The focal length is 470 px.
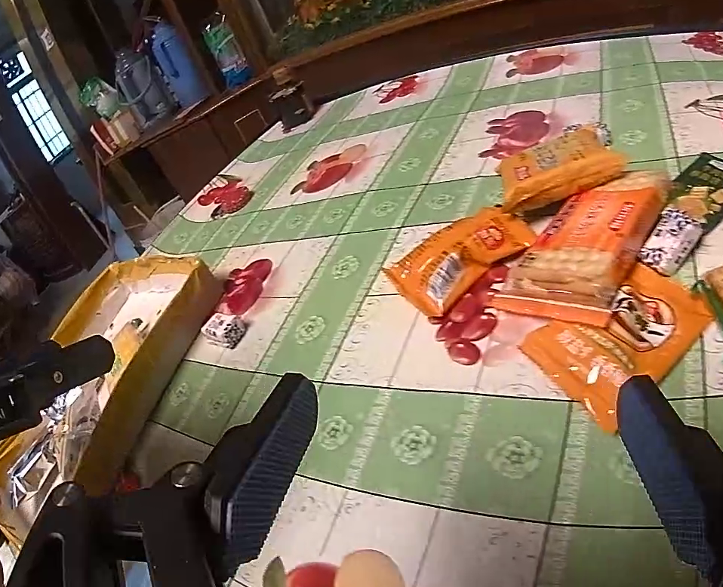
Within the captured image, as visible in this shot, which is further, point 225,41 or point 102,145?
point 102,145

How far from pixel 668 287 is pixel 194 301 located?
334 mm

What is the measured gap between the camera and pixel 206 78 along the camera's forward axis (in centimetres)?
152.3

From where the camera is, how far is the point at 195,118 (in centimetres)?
147.3

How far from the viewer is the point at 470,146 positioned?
15.31 inches

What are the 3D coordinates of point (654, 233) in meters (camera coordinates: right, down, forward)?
(0.148, -0.029, 0.201)

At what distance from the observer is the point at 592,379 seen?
0.17 m

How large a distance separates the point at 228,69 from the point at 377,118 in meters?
1.20

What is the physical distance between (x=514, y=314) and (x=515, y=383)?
4.3cm

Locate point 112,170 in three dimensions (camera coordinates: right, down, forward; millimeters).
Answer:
(-1262, -557, 2012)

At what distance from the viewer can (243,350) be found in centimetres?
32.4

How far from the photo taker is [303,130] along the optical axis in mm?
639

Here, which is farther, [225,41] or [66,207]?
[66,207]

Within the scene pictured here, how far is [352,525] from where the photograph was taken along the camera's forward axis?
19.2cm

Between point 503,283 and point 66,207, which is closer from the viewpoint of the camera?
point 503,283

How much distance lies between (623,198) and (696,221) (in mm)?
44

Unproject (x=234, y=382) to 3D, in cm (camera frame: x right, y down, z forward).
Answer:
(-8.7, 6.0, 30.4)

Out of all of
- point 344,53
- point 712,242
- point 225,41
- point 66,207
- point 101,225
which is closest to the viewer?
point 712,242

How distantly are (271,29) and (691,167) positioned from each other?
4.922 feet

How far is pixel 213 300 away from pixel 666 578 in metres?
0.36

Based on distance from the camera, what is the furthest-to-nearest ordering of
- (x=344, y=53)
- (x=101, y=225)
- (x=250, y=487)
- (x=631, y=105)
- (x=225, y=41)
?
(x=101, y=225) > (x=225, y=41) > (x=344, y=53) > (x=631, y=105) > (x=250, y=487)

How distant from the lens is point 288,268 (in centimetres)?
37.4

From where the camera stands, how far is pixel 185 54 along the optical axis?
1.48 m
